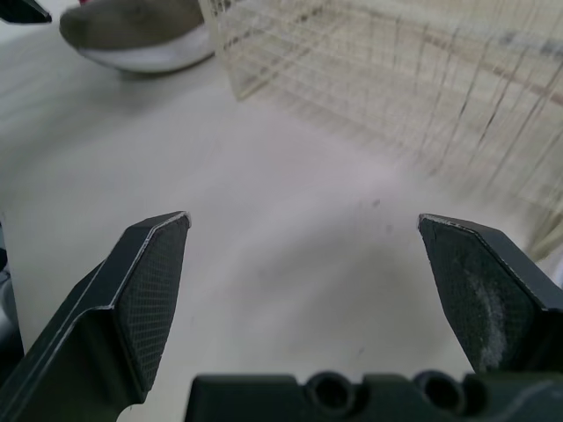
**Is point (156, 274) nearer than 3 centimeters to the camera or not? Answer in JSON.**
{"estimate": false}

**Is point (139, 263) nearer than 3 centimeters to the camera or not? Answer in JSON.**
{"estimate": false}

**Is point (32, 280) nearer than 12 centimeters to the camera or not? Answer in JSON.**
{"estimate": false}

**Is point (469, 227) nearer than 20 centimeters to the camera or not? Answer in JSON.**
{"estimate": true}

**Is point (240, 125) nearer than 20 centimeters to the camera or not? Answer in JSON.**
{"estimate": false}

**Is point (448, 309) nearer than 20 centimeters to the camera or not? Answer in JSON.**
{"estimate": true}

